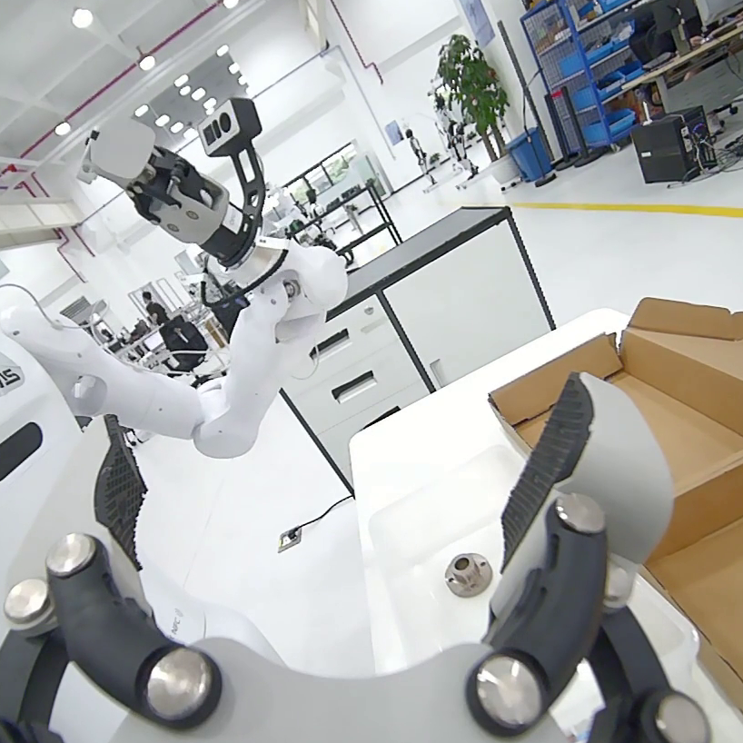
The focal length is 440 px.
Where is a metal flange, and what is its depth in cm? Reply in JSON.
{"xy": [470, 573], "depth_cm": 49.7}
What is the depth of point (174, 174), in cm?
37.7
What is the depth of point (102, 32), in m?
4.506
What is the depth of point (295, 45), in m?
5.736
